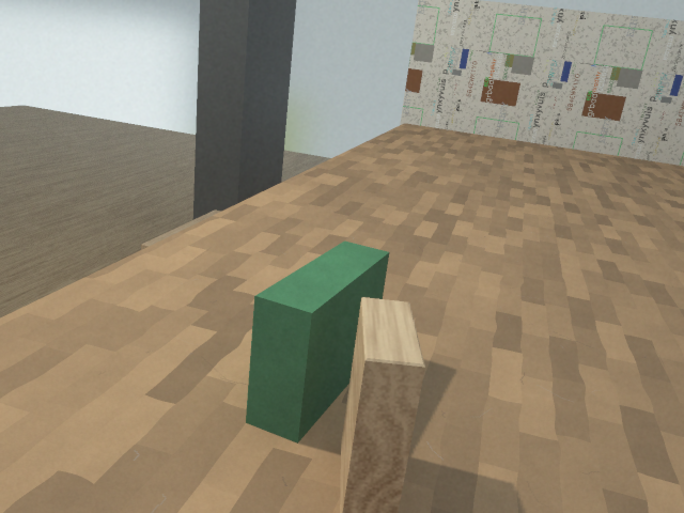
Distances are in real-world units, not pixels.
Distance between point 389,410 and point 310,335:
7 centimetres
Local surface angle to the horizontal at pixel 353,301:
90 deg
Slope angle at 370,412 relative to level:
90 deg
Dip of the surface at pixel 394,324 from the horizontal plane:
0 deg
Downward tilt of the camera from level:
20 deg
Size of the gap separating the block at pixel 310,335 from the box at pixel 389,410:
2 centimetres
